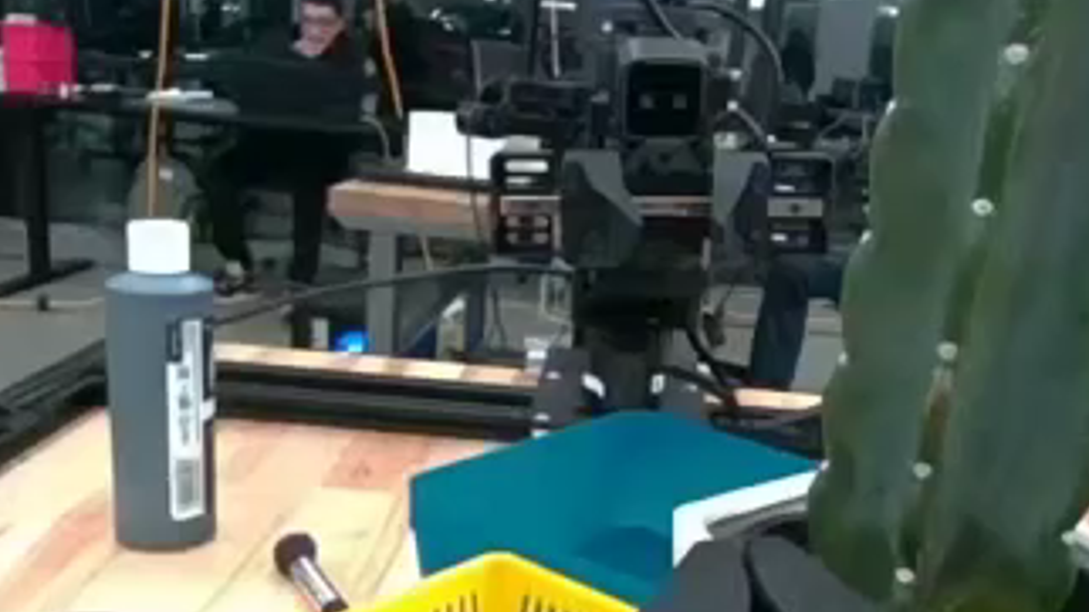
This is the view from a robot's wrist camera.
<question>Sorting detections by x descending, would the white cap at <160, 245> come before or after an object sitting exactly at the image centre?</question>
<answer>after</answer>
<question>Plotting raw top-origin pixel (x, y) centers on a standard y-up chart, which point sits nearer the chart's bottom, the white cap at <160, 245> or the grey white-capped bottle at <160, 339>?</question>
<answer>the white cap</answer>
